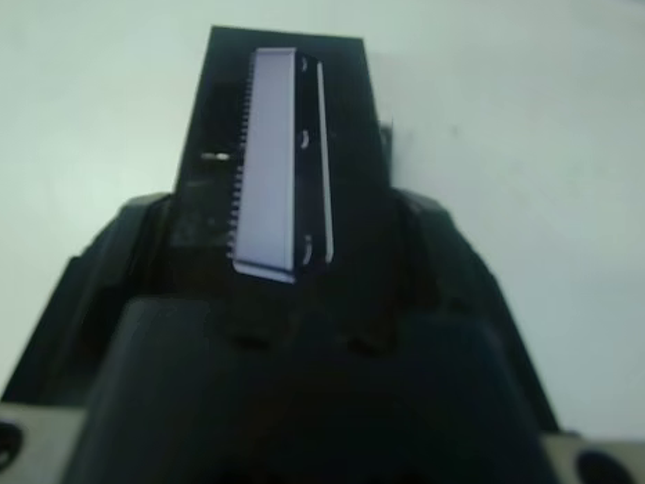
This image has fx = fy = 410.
[request] What distance separates the spot at pixel (x=78, y=385) from the camera?
(A) 3 inches
(B) 2 inches
[reply] B
[request] Depth-wise, which is further back, the spot at pixel (x=89, y=307) or the spot at pixel (x=587, y=349)?
(A) the spot at pixel (x=587, y=349)
(B) the spot at pixel (x=89, y=307)
[reply] A
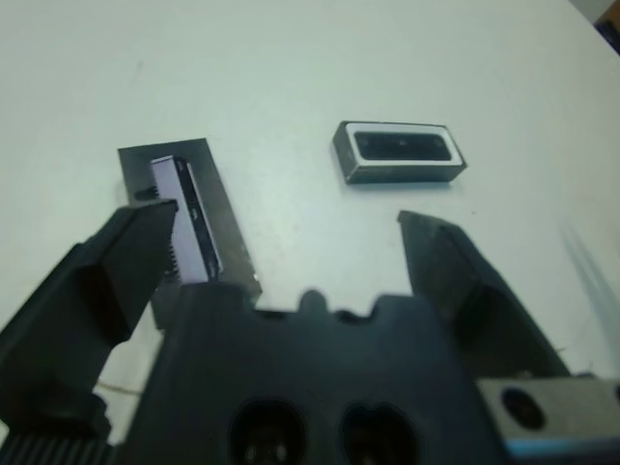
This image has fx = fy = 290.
[request] What distance separates the lid near (x=194, y=225) from the camera?
(A) 6 inches
(B) 10 inches
[reply] A
[request] Depth-wise, which is further back, the spot at pixel (x=231, y=239) or the spot at pixel (x=593, y=368)?
(A) the spot at pixel (x=593, y=368)
(B) the spot at pixel (x=231, y=239)
[reply] A
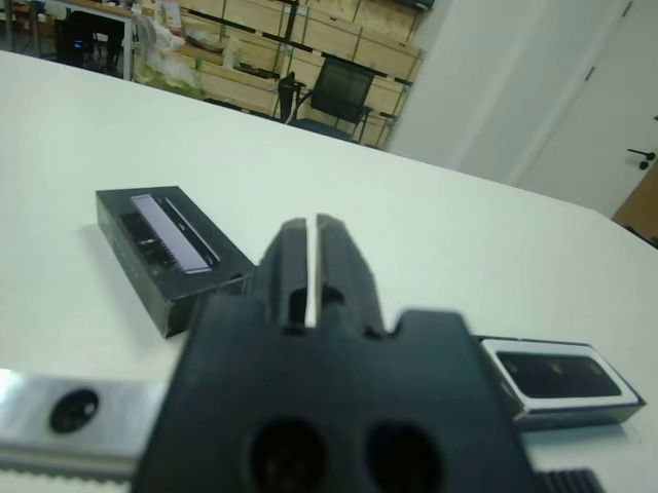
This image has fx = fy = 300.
[request] What distance separates the box near (x=560, y=381) from the camera?
(A) 7 inches
(B) 3 inches
[reply] A
[request] Depth-wise, which is further back, the lid near (x=170, y=245) or the spot at pixel (x=61, y=120)?
(A) the spot at pixel (x=61, y=120)
(B) the lid near (x=170, y=245)
[reply] A
